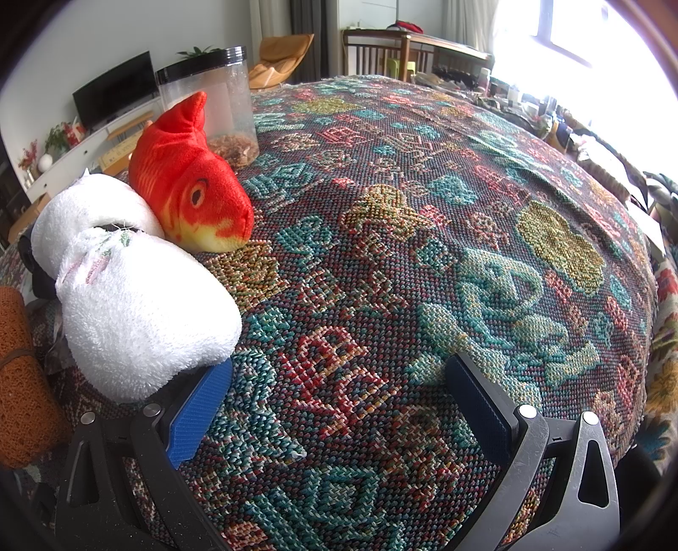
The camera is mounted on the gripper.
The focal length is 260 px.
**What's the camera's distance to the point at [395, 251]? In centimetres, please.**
15.0 centimetres from the camera.

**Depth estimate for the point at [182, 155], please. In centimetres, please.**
It's about 12.0 centimetres away.

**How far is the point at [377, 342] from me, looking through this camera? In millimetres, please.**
Approximately 118 millimetres.

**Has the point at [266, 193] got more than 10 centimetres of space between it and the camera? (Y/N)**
Y

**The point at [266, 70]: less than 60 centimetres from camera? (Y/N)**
N

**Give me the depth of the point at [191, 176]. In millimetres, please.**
Around 114 millimetres.

